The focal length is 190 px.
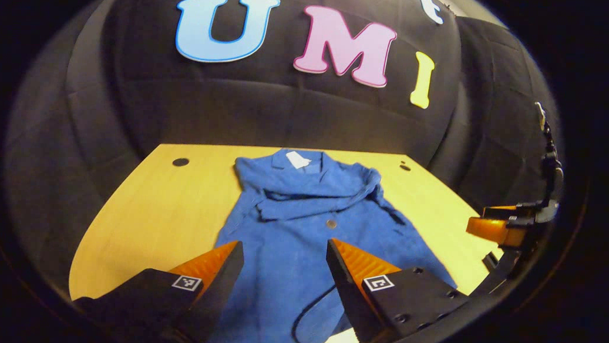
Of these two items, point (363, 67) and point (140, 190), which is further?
point (363, 67)

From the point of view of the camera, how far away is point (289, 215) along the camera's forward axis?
336 mm

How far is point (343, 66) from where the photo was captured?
56.0 centimetres

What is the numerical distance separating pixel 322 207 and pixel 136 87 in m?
0.735

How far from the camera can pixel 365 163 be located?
715mm

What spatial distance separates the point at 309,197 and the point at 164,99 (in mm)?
602

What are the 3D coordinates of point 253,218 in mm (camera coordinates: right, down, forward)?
(-92, 99, 328)

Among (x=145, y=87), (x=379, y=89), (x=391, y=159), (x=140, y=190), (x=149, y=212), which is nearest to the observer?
(x=149, y=212)

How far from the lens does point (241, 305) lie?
0.573ft

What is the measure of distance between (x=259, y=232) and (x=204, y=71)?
0.558 m

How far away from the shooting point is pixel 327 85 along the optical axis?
0.600 m

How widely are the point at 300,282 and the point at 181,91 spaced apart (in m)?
0.677

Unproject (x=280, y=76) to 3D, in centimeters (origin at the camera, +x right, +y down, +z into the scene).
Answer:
(-7.2, -35.4, 54.4)

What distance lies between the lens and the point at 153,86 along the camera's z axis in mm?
418

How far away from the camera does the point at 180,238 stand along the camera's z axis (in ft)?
0.832

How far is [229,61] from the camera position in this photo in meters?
0.459

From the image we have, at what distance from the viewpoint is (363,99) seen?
66.2cm

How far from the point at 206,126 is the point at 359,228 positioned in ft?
1.978

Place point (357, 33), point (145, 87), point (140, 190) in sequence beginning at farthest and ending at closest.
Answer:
point (357, 33), point (145, 87), point (140, 190)

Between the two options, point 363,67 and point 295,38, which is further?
point 363,67

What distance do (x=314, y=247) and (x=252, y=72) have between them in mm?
580

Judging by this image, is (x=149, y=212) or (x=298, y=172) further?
(x=298, y=172)

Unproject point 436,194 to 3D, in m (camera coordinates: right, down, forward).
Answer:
(0.482, 0.096, 0.554)
